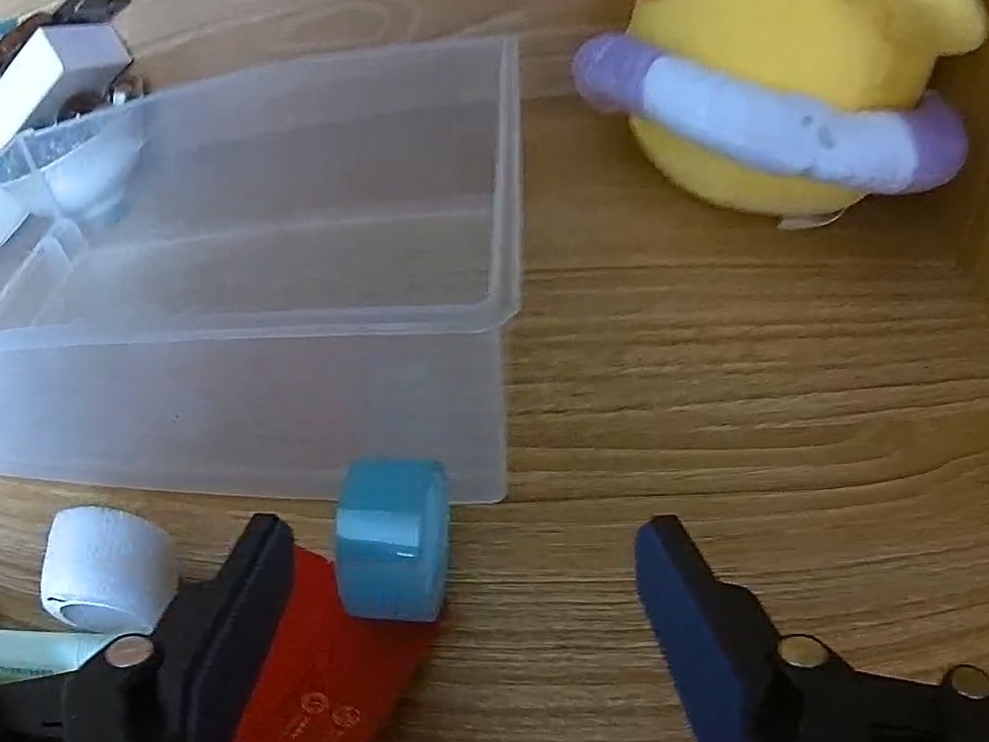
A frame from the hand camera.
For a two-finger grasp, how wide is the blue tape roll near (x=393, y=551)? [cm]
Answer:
~2.4 centimetres
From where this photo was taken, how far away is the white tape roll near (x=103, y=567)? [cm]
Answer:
~12.8 centimetres
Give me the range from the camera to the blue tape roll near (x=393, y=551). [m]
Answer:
~0.124 metres
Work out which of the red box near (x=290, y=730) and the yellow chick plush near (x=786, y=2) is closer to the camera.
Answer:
The red box
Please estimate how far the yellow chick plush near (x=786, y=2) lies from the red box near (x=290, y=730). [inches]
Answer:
~9.2 inches
